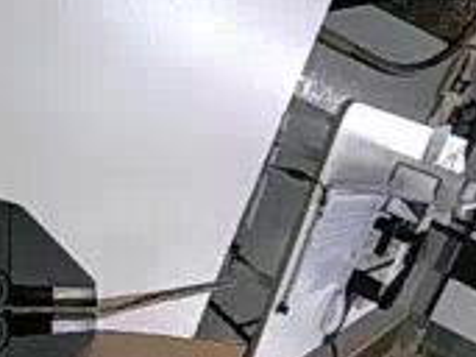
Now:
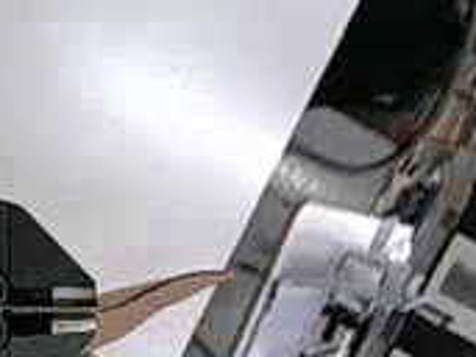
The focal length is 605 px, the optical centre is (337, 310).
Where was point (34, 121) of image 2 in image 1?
out of view
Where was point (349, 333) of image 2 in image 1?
[403, 245]
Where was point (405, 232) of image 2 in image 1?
[458, 144]
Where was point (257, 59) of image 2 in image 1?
out of view
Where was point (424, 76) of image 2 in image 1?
out of view
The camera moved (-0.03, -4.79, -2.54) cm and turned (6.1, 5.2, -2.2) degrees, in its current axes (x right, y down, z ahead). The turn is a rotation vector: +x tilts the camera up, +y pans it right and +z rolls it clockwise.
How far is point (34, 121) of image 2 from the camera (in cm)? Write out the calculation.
Same point in image 1: out of view, so can't triangulate
Estimated depth ≈ 29.2 cm
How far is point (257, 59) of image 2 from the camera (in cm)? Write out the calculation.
Same point in image 1: out of view, so can't triangulate
Estimated depth ≈ 44.4 cm
